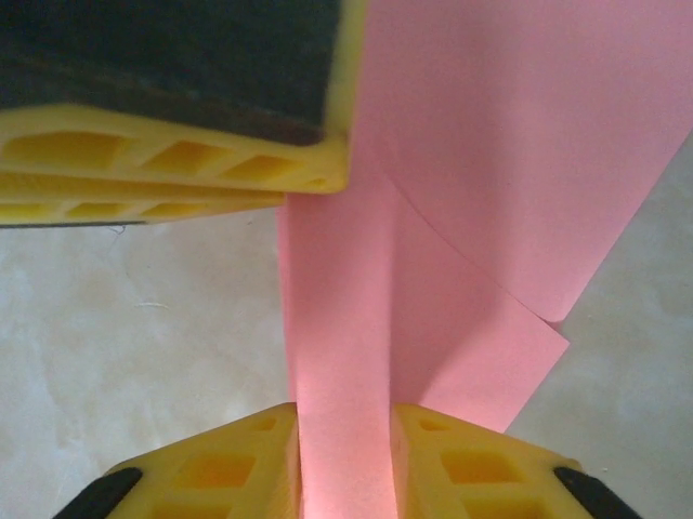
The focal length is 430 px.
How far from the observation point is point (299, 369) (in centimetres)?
10.4

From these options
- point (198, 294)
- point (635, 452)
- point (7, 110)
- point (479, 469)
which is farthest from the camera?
point (198, 294)

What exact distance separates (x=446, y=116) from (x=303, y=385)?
0.081 m

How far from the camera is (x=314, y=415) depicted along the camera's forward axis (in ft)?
0.335

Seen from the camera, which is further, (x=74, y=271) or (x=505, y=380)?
(x=74, y=271)

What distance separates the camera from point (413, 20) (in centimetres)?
12.3

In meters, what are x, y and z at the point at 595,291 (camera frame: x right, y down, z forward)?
(0.063, 0.007, 0.107)

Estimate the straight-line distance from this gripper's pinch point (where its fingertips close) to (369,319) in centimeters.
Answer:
2.5

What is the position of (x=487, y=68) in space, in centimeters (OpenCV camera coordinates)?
(3.9, -5.4, 11.6)

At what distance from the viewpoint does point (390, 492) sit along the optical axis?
3.93 inches

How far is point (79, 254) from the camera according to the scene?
14.3cm

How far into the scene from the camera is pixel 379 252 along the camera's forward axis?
107 millimetres

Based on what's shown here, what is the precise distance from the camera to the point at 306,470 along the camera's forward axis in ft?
0.332

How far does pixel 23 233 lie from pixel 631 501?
0.651 ft

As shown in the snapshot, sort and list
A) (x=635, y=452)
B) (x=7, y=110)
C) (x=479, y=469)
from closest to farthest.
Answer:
(x=7, y=110)
(x=479, y=469)
(x=635, y=452)

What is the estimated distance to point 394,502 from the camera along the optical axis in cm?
9.9

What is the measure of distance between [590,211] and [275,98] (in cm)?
9.9

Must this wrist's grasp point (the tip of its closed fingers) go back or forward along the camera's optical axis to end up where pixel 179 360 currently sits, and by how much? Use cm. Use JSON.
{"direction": "forward", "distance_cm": 3.1}

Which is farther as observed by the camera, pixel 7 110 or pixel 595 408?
pixel 595 408

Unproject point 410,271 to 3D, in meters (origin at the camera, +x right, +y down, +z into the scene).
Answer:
(0.016, 0.002, 0.108)

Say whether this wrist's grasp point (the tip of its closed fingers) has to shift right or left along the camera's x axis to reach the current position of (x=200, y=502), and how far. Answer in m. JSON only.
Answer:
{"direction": "left", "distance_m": 0.021}

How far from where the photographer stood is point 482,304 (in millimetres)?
105

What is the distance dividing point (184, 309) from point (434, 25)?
111 mm

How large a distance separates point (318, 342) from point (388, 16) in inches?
3.80

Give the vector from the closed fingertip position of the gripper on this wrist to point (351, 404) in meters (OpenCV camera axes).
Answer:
(0.000, -0.001, 0.009)

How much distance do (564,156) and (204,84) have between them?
104 mm

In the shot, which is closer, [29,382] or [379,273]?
[379,273]
